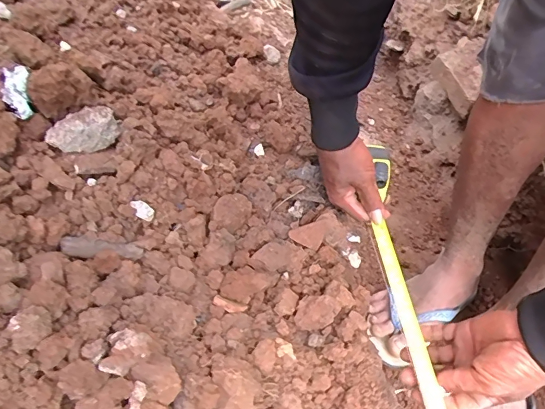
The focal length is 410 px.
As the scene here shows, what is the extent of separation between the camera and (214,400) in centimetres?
30.2

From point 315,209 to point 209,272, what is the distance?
6.55 inches

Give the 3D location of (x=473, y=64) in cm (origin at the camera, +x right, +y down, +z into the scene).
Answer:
(45.8, -31.8, 91.1)

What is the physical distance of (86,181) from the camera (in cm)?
40.9

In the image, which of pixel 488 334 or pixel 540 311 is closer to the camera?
pixel 540 311

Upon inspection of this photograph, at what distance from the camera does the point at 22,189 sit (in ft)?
1.254

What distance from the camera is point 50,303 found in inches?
11.76

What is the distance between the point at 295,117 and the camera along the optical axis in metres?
0.635

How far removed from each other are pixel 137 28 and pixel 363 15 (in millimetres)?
392

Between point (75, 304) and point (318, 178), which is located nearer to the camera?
point (75, 304)

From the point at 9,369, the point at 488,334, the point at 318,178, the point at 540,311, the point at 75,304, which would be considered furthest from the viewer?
the point at 318,178

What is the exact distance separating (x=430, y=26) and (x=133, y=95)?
0.873m

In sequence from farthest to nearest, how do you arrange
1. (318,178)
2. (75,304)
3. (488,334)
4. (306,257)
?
(318,178), (306,257), (488,334), (75,304)

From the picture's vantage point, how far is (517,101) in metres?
0.516

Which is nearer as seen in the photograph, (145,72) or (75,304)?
(75,304)

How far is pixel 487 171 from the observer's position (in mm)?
584

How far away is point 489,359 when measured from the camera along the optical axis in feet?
1.217

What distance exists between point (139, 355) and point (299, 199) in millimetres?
290

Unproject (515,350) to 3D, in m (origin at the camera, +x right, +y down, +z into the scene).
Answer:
(0.222, 0.133, 0.362)

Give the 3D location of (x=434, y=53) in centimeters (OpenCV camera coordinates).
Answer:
(42.0, -38.9, 104.0)

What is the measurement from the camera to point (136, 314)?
336 millimetres

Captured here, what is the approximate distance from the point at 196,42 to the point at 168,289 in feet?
1.462

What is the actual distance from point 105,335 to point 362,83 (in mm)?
342
